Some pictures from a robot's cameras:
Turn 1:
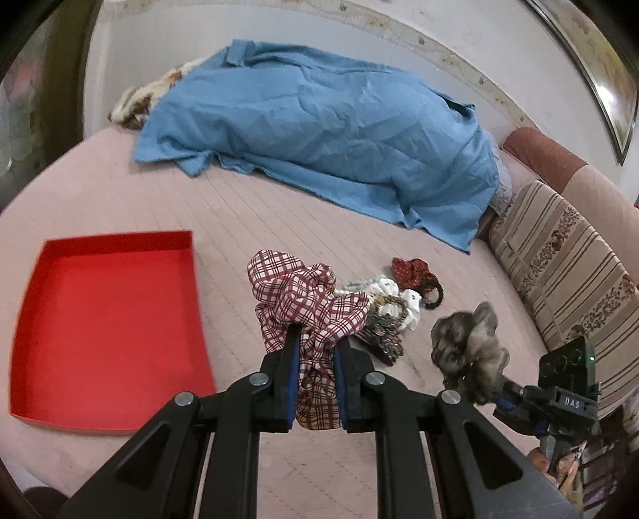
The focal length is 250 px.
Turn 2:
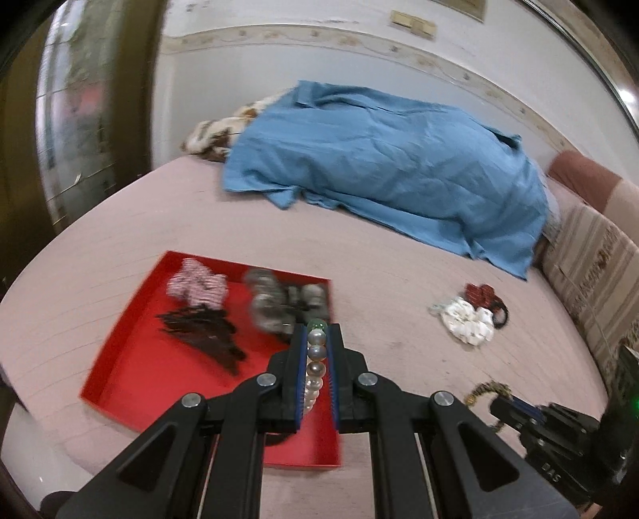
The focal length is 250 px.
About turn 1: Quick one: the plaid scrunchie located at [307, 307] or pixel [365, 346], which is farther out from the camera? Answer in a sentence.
It would be pixel [365, 346].

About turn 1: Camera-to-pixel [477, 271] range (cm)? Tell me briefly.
Somewhere near 57.2 centimetres.

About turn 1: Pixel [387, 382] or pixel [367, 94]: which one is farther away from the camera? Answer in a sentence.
The farther one is pixel [367, 94].

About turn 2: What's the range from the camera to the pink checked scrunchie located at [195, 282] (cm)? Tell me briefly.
Around 27.0 centimetres.

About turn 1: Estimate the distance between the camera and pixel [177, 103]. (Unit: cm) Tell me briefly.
Close to 42.8 centimetres.

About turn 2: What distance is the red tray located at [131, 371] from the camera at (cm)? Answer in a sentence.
The red tray located at [131, 371] sits about 18.4 centimetres away.

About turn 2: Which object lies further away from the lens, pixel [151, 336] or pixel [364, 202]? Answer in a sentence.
It would be pixel [364, 202].

